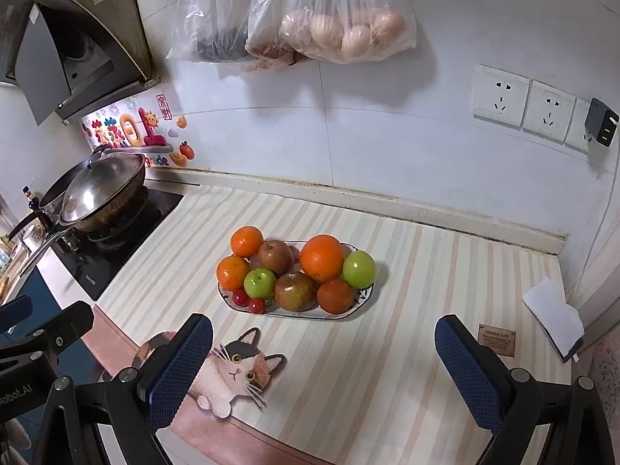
Query: How far would I have to move to get from the plate @ [362, 294] to the brown label @ [497, 338] in a straight line (cm)?
Result: Estimated: 24.5 cm.
Query: Tell me the distance from the camera to the brown label. Report lengths in cm.
Result: Estimated at 36.0 cm.
Query: Give the depth of the plate relative to the camera. Report lengths in cm.
Result: About 43.2 cm from the camera.
